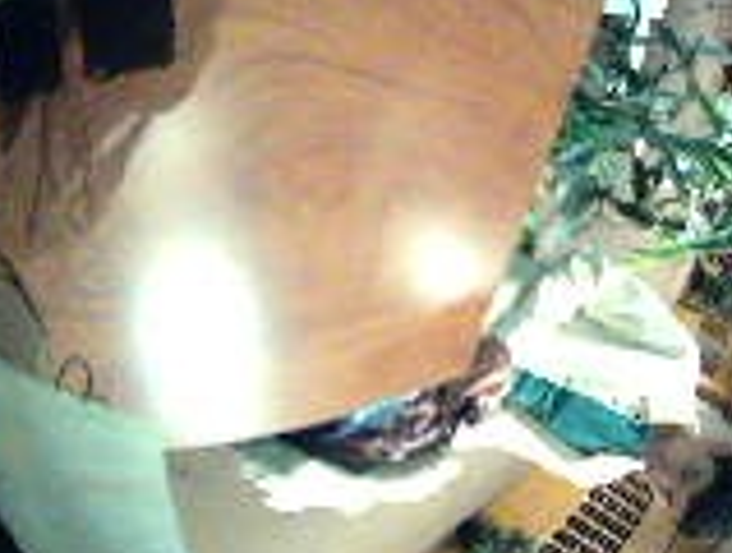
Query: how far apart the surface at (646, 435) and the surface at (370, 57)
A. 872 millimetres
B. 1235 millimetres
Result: A
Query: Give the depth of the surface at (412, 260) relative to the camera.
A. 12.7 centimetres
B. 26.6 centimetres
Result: B
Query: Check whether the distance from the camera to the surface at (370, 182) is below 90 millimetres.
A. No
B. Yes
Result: A
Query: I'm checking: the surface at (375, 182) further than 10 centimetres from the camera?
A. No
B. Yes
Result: B
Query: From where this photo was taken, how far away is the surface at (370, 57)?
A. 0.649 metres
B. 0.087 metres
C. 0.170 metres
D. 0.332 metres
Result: C
